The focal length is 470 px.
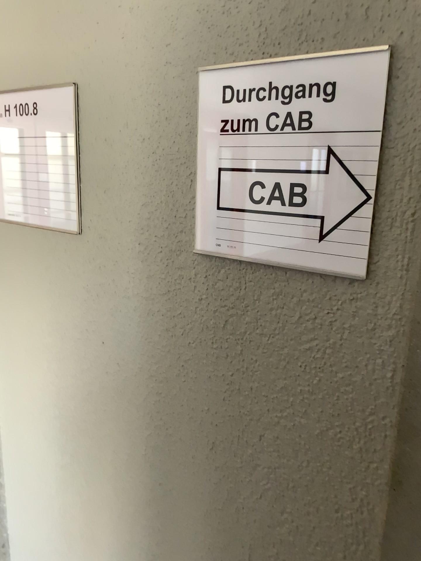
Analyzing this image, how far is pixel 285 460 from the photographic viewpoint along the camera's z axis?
56cm

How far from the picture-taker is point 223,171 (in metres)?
0.54

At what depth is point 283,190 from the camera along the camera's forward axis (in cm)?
50

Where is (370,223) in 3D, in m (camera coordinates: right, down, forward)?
(0.16, -0.05, 0.45)

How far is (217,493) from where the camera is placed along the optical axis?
63 cm

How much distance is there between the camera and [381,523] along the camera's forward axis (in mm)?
483

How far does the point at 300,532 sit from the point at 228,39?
1.88ft

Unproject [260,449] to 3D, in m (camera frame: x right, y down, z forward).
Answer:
(0.06, 0.22, 0.58)

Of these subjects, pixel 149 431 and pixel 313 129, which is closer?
pixel 313 129

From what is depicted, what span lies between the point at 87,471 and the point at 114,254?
0.39 metres

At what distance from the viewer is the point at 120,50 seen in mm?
610

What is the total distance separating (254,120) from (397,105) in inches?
5.9

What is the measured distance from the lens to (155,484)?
2.30ft

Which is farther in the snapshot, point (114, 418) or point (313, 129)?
point (114, 418)

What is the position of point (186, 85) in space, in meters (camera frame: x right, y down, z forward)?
(-0.03, -0.23, 0.56)

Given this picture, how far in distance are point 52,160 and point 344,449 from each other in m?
0.57

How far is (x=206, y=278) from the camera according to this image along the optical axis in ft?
1.93

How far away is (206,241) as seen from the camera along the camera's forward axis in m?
0.57

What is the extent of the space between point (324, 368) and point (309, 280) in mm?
97

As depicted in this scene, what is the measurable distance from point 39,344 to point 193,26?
0.57 meters

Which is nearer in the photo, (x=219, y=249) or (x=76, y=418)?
(x=219, y=249)

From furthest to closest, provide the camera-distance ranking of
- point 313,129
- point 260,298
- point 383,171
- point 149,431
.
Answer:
point 149,431 > point 260,298 > point 313,129 > point 383,171

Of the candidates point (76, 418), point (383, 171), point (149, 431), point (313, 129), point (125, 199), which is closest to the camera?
point (383, 171)
